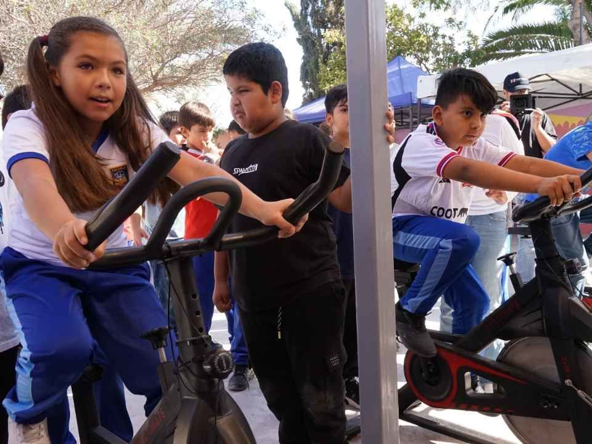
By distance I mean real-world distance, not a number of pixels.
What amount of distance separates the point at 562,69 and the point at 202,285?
5.97 meters

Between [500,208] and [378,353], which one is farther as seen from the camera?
[500,208]

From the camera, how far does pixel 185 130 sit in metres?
4.49

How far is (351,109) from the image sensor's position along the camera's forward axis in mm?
1256

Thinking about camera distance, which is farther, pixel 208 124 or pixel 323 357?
pixel 208 124

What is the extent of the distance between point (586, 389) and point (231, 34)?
12300 mm

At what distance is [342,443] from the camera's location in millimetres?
2184

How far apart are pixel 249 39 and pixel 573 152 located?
399 inches

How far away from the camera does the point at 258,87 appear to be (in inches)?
87.8

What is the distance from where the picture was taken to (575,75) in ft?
29.3

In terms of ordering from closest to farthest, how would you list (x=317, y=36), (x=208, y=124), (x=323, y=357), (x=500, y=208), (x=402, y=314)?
(x=323, y=357) → (x=402, y=314) → (x=500, y=208) → (x=208, y=124) → (x=317, y=36)

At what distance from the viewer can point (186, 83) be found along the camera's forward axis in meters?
13.3

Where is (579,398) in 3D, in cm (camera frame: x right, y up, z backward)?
(102, -63, -211)

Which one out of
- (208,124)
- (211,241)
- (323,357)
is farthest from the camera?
(208,124)

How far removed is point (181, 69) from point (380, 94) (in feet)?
42.0

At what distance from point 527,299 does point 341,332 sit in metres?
0.77

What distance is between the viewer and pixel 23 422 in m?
1.58

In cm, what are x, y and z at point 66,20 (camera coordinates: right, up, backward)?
(-64, 56, -166)

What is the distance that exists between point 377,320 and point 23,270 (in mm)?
1004

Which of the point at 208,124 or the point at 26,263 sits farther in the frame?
the point at 208,124

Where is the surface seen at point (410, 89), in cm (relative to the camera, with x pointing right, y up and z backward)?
(225, 259, -1154)

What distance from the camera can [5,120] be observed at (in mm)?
3425

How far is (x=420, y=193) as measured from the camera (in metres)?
2.55
